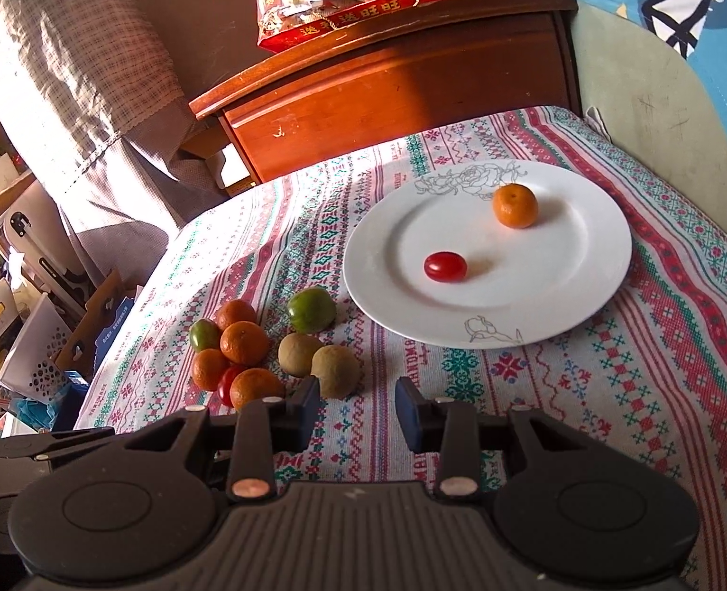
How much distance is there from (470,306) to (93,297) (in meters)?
0.641

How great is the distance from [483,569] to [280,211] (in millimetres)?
399

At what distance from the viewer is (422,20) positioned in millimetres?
284

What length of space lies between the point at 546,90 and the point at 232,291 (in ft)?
1.370

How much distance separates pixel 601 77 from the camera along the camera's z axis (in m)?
0.257

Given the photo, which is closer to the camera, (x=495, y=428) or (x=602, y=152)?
(x=495, y=428)

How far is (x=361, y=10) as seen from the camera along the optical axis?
433 millimetres

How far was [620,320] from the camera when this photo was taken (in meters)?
0.154

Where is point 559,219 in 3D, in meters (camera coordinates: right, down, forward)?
(0.139, -0.054, 0.219)

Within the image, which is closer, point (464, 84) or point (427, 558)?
point (427, 558)

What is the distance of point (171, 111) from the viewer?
553 mm

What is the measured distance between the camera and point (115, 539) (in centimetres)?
3.4

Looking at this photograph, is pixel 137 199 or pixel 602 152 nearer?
pixel 602 152

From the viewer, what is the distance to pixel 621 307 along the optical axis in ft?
0.515

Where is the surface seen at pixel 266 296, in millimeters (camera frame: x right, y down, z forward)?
(-79, 0, 283)

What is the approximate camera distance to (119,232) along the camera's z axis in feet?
1.828

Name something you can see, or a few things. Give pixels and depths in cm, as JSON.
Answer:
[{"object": "plate", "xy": [596, 286], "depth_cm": 16.2}]

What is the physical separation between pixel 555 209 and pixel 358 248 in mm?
151
